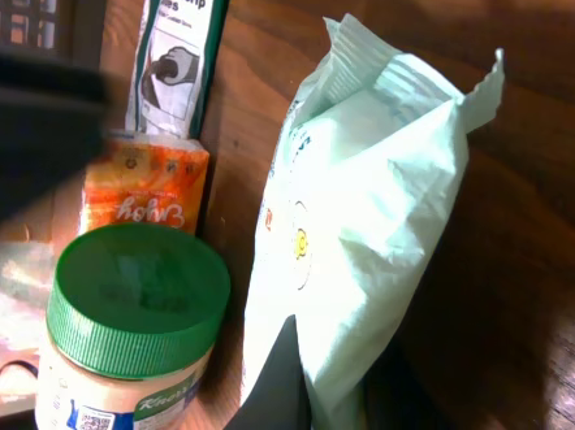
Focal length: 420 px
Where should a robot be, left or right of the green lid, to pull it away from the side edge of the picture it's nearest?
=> right
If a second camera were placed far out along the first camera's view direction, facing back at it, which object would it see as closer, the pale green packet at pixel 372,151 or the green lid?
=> the green lid
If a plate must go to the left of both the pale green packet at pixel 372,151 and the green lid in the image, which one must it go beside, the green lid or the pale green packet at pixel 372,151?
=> the green lid
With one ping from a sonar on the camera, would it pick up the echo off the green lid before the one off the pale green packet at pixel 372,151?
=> no
